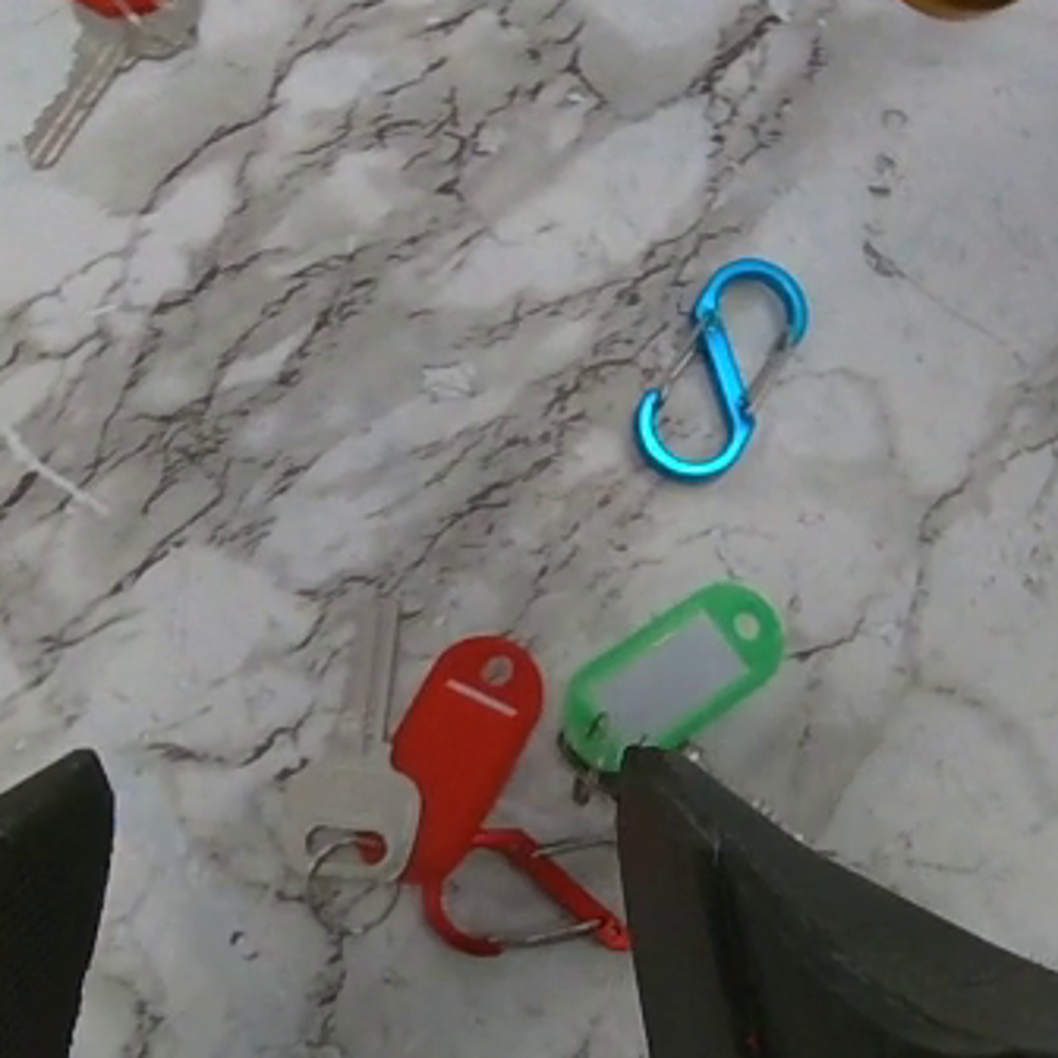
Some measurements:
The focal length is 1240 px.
in the picture, is the green tag near (703,656) down or up relative to the blue clip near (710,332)?
=> down
In the camera image, is the blue clip up or down from the red tag near (464,732)?
=> up
right or left: where does the red tag near (464,732) have to go to get to the blue clip?
=> right
Check this for me: is the green tag near (703,656) wider than 1 cm? Write 1 for yes and 0 for no.
=> 1
To end up at the red tag near (464,732), should the green tag near (703,656) be nudged left or right?
=> left
